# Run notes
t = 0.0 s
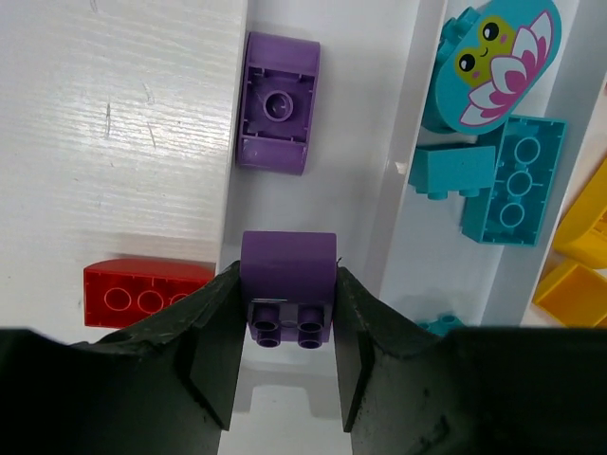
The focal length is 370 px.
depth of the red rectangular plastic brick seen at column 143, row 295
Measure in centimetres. 18.6
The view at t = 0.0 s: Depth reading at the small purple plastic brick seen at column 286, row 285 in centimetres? 12.7
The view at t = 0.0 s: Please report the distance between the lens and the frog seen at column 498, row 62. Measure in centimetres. 15.7
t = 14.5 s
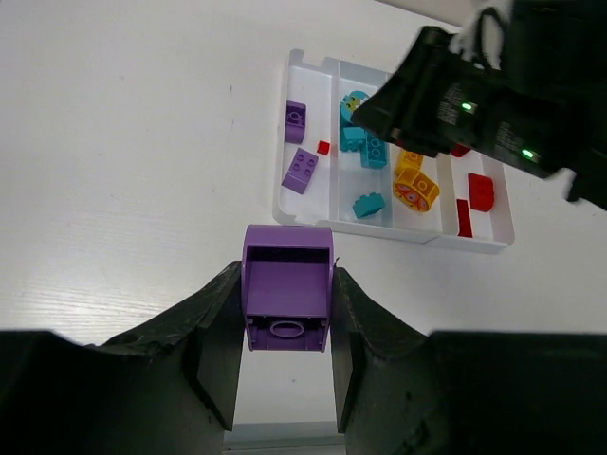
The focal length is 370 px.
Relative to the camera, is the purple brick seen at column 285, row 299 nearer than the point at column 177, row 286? Yep.
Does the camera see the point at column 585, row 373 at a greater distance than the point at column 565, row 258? Nope.
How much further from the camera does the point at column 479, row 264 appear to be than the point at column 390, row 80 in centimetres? 22.0
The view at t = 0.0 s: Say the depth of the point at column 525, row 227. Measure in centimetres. 19.1
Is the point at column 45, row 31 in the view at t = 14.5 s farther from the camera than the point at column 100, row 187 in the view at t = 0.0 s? Yep.
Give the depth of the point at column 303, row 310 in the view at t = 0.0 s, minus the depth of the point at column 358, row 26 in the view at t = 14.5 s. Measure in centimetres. -50.8
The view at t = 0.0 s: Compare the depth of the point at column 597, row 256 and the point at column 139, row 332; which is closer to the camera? point at column 139, row 332
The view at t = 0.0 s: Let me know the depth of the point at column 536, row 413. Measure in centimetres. 2.9
